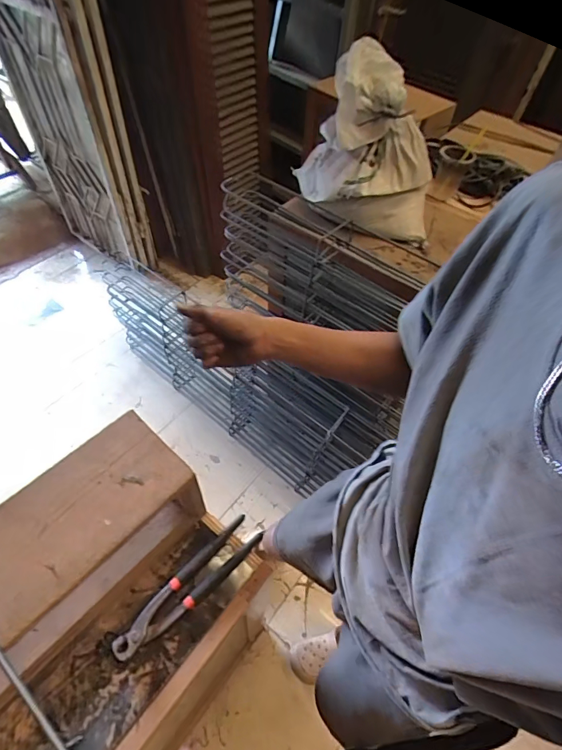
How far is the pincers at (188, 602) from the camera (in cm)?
52.6
